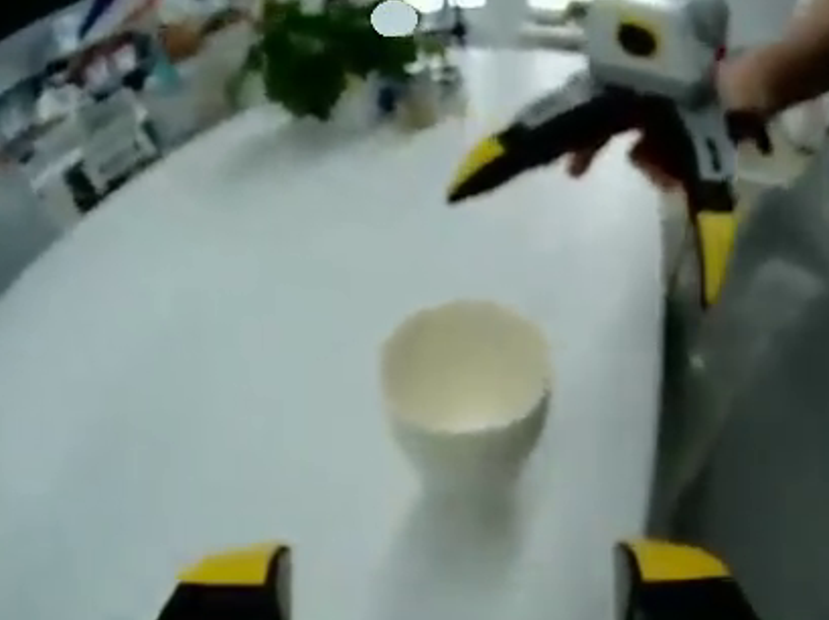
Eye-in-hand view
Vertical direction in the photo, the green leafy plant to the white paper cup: down.
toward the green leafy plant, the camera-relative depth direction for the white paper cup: farther
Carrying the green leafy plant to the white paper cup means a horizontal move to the right in the frame.
